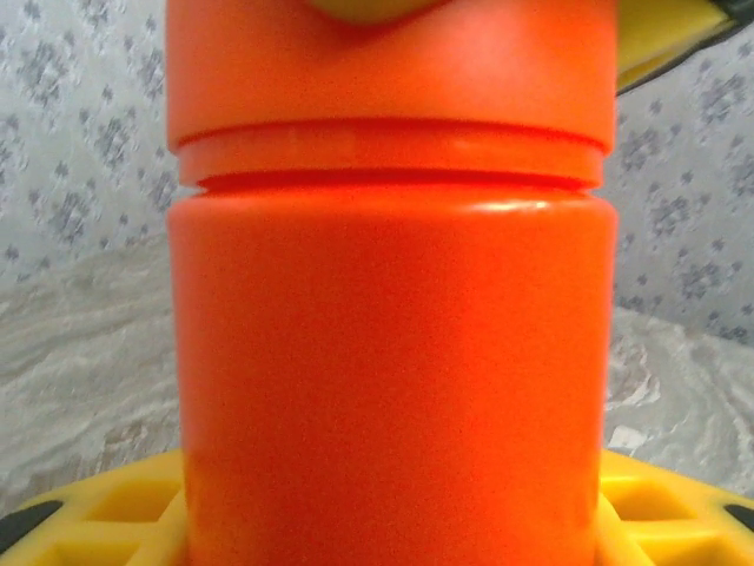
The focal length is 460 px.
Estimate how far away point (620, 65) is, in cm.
7.0
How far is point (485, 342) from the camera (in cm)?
4.5
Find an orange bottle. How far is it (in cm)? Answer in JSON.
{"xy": [391, 250], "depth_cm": 4.2}
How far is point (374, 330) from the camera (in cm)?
4.4
